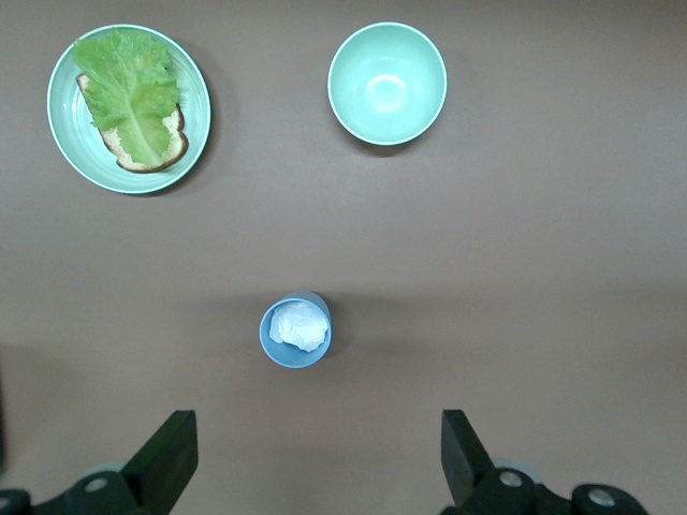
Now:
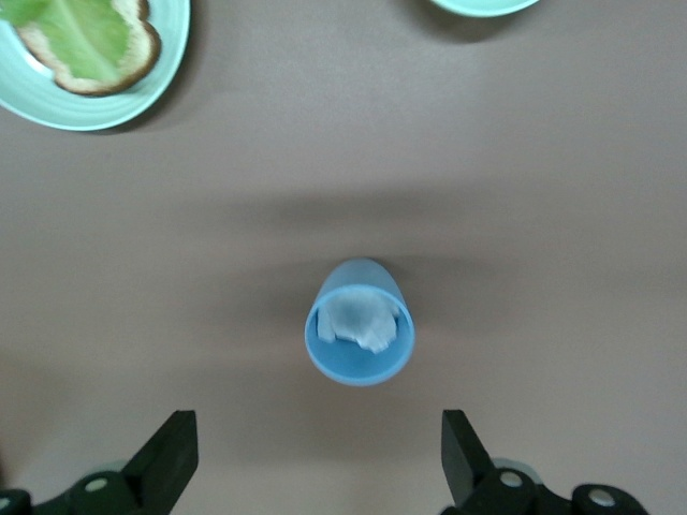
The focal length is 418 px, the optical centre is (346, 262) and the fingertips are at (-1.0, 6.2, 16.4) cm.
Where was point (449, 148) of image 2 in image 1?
[369, 221]
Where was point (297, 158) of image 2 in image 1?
[269, 220]
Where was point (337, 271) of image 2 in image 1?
[288, 295]
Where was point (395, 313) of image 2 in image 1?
[324, 325]
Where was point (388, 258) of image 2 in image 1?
[326, 293]
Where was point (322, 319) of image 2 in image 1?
[273, 323]
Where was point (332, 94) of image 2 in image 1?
[294, 182]
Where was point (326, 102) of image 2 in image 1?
[290, 186]
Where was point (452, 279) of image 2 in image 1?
[372, 312]
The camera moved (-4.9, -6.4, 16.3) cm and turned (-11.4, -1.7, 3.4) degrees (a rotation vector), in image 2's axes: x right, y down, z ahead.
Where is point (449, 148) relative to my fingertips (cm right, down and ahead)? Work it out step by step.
Same point in image 1: (369, 221)
Lens distortion: small
With the camera's turn undone = (369, 221) rotated by (11.4, 1.7, -3.4) degrees = (378, 132)
Disparity in x = 378 − 449 = -71 px
Pixels from centre = 378 − 346 = 32 px
Depth = (focal length × move right − pixels from centre × move ahead) / disparity = (418 × (-4.9) − 32 × 16.3) / (-71) = (-2048.2 − 521.6) / (-71) = -2569.8 / (-71) = 36.2 cm
Right of the camera = (x − centre x) × depth / focal length = (449 − 346) × 36.2 / 418 = 8.9 cm
Down from the camera = (y − centre y) × depth / focal length = (148 − 262) × 36.2 / 418 = -9.9 cm
Offset = (right, down, depth) − fingertips = (8.9, -9.9, 36.2) − (-1.0, 6.2, 16.4) = (9.9, -16.1, 19.8) cm
Between the fingers? no
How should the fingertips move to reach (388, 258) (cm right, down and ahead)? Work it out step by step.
Same point in image 1: (326, 293)
Lens distortion: small
With the camera's turn undone = (326, 293) rotated by (11.4, 1.7, -3.4) degrees = (338, 210)
Disparity in x = 338 − 388 = -50 px
Pixels from centre = 338 − 346 = -8 px
Depth = (focal length × move right − pixels from centre × move ahead) / disparity = (418 × (-4.9) − (-8) × 16.3) / (-50) = (-2048.2 − (-130.4)) / (-50) = -1917.8 / (-50) = 38.4 cm
Right of the camera = (x − centre x) × depth / focal length = (388 − 346) × 38.4 / 418 = 3.9 cm
Down from the camera = (y − centre y) × depth / focal length = (258 − 262) × 38.4 / 418 = -0.4 cm
Offset = (right, down, depth) − fingertips = (3.9, -0.4, 38.4) − (-1.0, 6.2, 16.4) = (4.9, -6.6, 22.0) cm
Between the fingers? no
